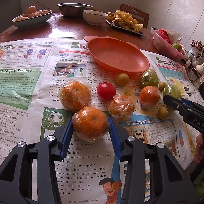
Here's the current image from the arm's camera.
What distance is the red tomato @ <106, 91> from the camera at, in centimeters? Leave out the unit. 14.6
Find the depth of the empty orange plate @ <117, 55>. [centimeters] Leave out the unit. 24.1
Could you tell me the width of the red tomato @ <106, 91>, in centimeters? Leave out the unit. 3.0
